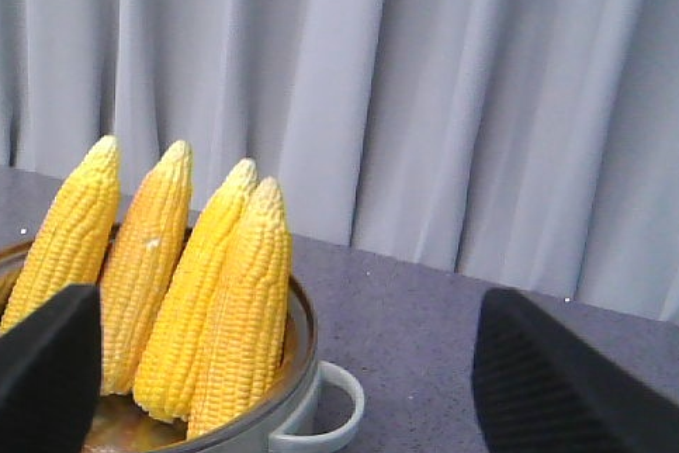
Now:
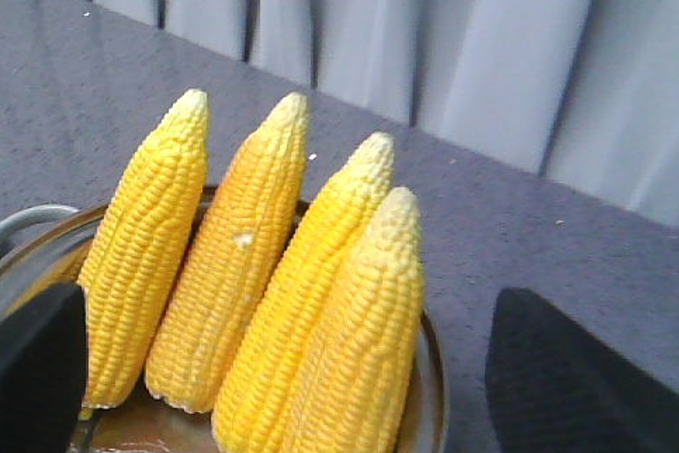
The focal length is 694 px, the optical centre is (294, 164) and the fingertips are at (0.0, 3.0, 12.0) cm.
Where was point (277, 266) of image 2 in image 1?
[178, 263]
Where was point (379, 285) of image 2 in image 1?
[262, 236]
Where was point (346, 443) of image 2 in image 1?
[250, 349]
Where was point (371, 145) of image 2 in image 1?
[241, 166]
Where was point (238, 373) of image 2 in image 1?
[155, 343]
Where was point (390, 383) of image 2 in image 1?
[275, 303]
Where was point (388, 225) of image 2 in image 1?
[263, 199]
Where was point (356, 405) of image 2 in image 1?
[254, 320]
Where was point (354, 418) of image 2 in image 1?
[254, 329]
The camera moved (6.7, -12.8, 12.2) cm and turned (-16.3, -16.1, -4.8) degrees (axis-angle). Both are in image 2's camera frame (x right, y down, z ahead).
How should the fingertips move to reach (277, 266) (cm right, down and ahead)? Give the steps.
Same point in image 1: (178, 263)
Lens distortion: small
With the camera's turn undone = (178, 263) rotated by (16.3, 16.1, 4.8) degrees = (376, 61)
Parallax in y = 61 - 266 = -205 px
Pixels from centre = 61 - 164 = -103 px
Depth = (focal length * move down - pixels from centre * move ahead) / parallax = (694 * (-12.8) - (-103) * 12.2) / (-205) = (-8883.2 - (-1256.6)) / (-205) = -7626.6 / (-205) = 37.2 cm
Right of the camera = (x - centre x) * depth / focal length = (277 - 294) * 37.2 / 694 = -0.9 cm
Down from the camera = (y - centre y) * depth / focal length = (266 - 164) * 37.2 / 694 = 5.5 cm
From the fingertips = (right, down, depth) - fingertips = (-0.9, 5.5, 37.2) - (0.0, 3.0, 12.0) = (-0.9, 2.5, 25.2) cm
Would closing now pinch that exact spot? no
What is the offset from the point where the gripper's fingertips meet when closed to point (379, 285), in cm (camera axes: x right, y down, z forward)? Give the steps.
Same point in image 1: (262, 236)
Lens distortion: small
With the camera's turn undone = (262, 236) rotated by (16.3, 16.1, 4.8) degrees = (464, 41)
Parallax in y = 41 - 285 = -244 px
Pixels from centre = 41 - 164 = -123 px
Depth = (focal length * move down - pixels from centre * move ahead) / parallax = (694 * (-12.8) - (-123) * 12.2) / (-244) = (-8883.2 - (-1500.6)) / (-244) = -7382.6 / (-244) = 30.3 cm
Right of the camera = (x - centre x) * depth / focal length = (379 - 294) * 30.3 / 694 = 3.7 cm
Down from the camera = (y - centre y) * depth / focal length = (285 - 164) * 30.3 / 694 = 5.3 cm
From the fingertips = (right, down, depth) - fingertips = (3.7, 5.3, 30.3) - (0.0, 3.0, 12.0) = (3.7, 2.3, 18.3) cm
Would closing now pinch that exact spot? no
